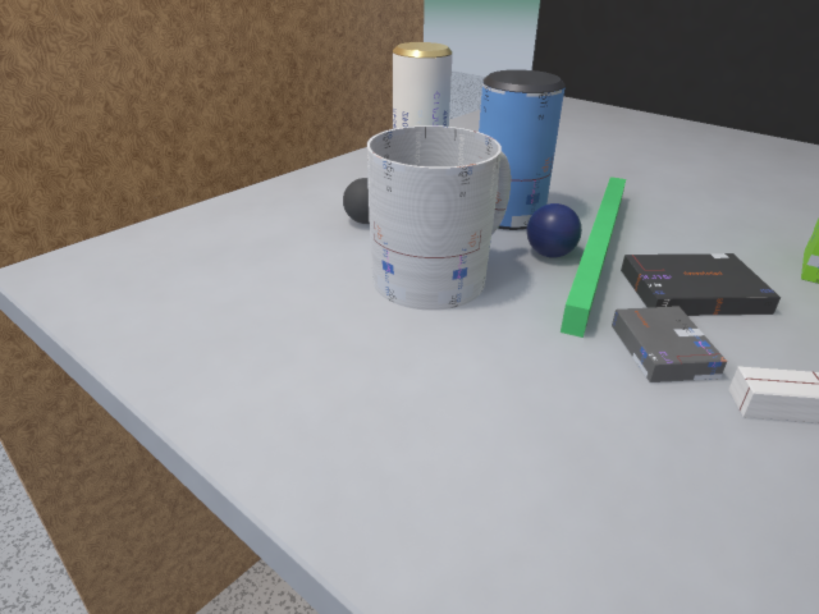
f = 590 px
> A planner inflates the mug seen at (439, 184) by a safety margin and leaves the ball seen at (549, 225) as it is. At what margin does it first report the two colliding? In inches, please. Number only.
0.9
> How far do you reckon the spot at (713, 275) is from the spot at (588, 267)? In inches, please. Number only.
3.7
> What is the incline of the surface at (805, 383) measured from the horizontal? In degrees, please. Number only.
0
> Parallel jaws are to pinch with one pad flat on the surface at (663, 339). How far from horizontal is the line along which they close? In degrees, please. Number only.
90
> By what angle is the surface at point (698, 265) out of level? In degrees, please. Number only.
0
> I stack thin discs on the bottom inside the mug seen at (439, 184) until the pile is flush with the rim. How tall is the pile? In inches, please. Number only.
3.9
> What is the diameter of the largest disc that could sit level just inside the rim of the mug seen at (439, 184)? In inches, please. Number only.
3.3
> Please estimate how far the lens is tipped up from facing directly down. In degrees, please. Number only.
57
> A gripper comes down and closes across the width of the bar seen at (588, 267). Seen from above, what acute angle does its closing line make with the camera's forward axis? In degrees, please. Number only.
68
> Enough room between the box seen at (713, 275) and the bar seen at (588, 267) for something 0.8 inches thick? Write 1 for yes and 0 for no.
0
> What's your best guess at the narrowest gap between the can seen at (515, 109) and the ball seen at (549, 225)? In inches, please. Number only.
0.9
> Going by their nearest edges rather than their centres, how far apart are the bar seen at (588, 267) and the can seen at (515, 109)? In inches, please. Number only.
1.8
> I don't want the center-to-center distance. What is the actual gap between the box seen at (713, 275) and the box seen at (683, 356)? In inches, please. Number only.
0.3
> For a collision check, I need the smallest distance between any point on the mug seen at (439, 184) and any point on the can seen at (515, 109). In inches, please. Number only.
1.6
